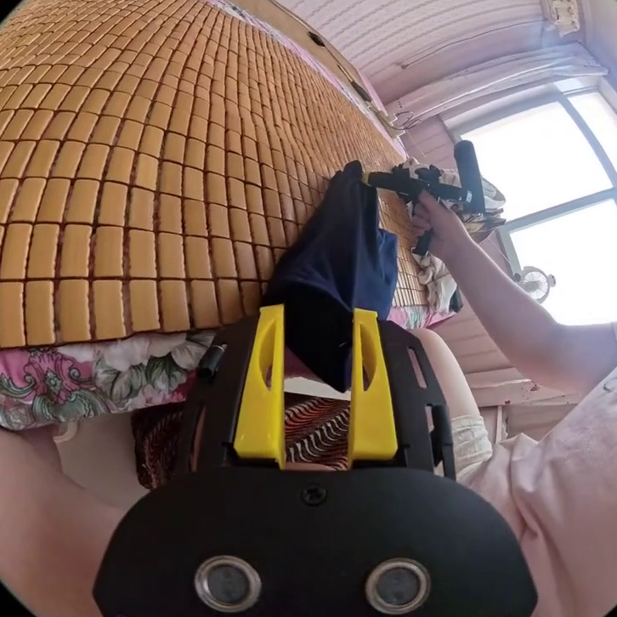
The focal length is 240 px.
<question>What's the depth of the surface at (x=417, y=274) in this frame?</question>
<answer>59.1 cm.</answer>
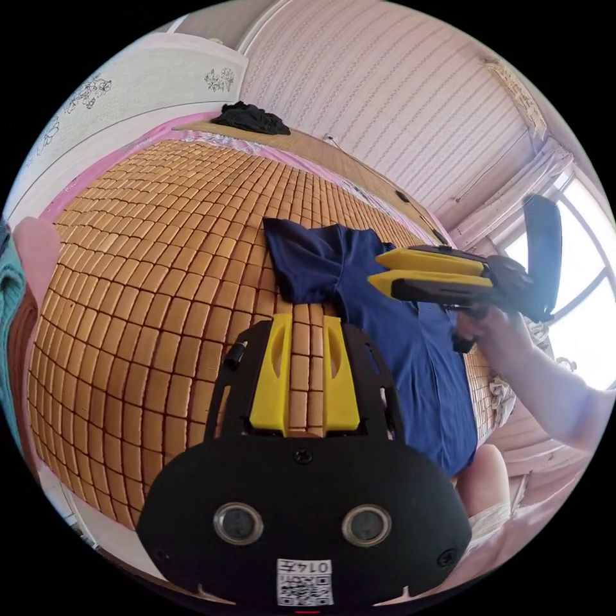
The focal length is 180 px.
<question>What's the depth of the surface at (x=195, y=414) in this frame?</question>
<answer>12.2 cm.</answer>
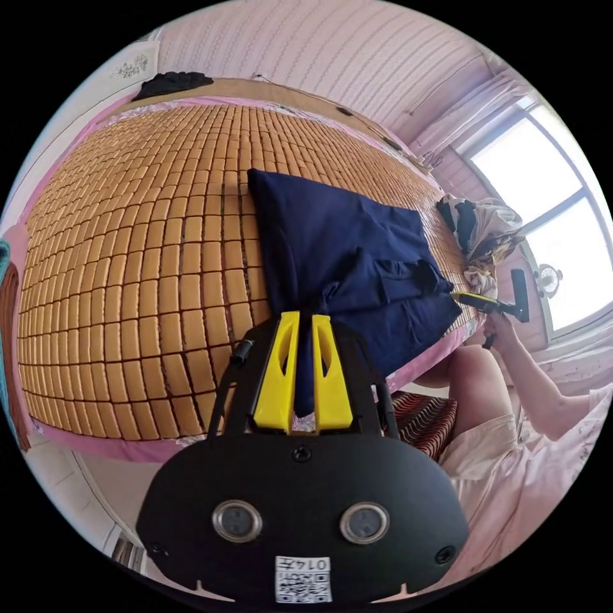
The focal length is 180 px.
<question>What's the depth of the surface at (x=449, y=235) in this frame?</question>
<answer>54.1 cm.</answer>
